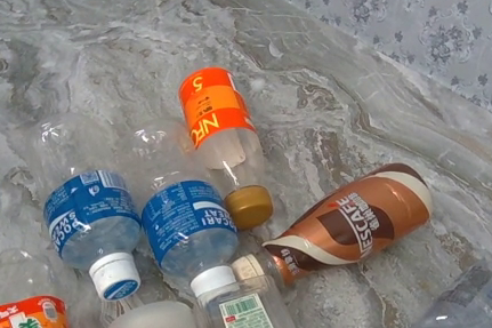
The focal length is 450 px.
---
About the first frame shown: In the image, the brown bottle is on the right.
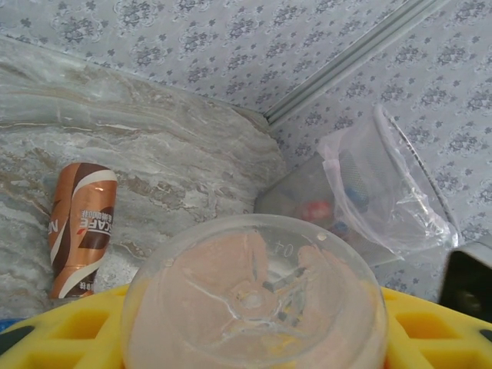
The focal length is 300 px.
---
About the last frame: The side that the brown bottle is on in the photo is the left.
